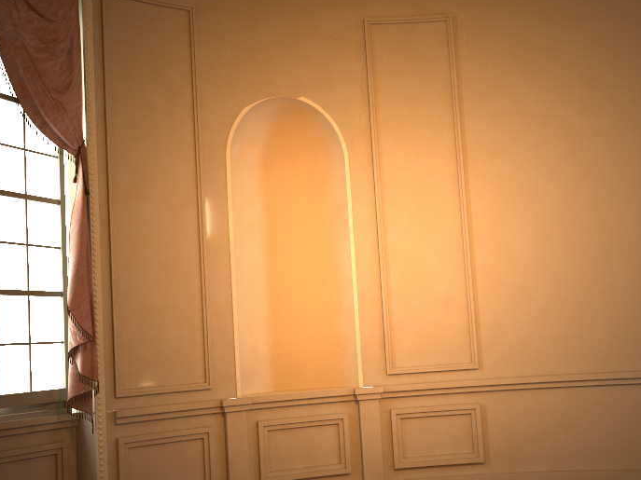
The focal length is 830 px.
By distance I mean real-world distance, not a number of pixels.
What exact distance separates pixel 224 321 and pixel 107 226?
106 cm

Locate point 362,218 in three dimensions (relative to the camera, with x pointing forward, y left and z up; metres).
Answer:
(6.42, -0.33, 0.17)

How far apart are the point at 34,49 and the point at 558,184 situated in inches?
150

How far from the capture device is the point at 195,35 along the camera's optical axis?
6.21 meters

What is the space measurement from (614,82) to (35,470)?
193 inches

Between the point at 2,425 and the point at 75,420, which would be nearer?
the point at 2,425

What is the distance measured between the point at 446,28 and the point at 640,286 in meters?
2.53

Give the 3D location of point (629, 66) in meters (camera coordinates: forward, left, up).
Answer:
(6.13, -2.32, 1.31)

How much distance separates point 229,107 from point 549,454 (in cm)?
354

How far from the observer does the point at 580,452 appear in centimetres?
602

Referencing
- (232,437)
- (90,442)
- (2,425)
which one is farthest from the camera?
(232,437)

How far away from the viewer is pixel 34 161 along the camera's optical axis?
557 cm

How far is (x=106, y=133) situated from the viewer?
18.8ft

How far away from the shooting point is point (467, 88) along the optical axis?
653 cm

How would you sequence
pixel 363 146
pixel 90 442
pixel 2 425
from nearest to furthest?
pixel 2 425 < pixel 90 442 < pixel 363 146

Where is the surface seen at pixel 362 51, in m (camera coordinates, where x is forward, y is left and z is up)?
(6.60, -0.34, 1.49)

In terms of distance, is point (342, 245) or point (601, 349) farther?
point (342, 245)

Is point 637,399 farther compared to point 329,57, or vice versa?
point 329,57

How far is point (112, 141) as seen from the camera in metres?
5.75

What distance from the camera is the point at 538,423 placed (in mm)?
6127

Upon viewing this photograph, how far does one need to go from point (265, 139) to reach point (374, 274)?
4.66 ft

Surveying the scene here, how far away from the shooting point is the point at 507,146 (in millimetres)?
6413

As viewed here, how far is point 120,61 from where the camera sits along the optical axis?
589cm
